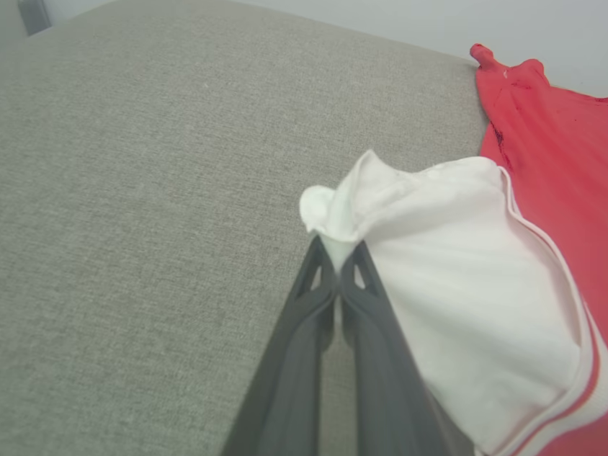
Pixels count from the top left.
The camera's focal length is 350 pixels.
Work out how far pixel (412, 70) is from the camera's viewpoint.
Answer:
352 mm
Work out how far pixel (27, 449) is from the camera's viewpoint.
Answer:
138 mm
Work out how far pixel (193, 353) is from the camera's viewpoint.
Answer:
164 mm
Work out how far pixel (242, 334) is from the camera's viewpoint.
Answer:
169 mm
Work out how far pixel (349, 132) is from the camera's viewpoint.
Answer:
255 mm
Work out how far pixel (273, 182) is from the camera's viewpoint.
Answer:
218 mm
